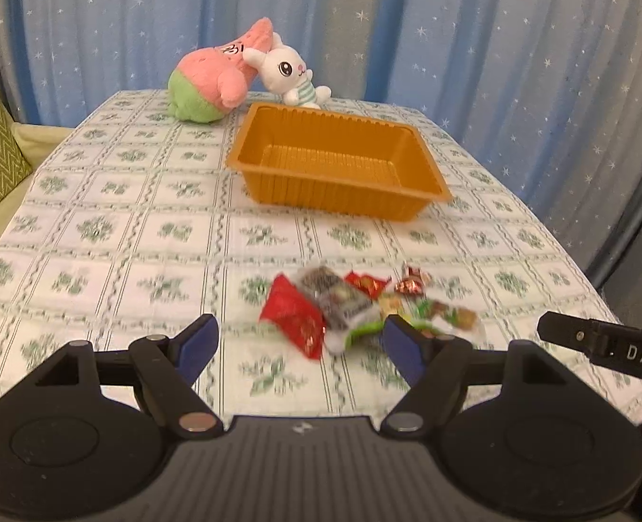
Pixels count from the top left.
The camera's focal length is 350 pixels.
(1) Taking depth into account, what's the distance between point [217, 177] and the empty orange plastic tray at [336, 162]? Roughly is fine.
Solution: 7 inches
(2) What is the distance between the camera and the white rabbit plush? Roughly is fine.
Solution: 23 inches
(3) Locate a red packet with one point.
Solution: [293, 316]
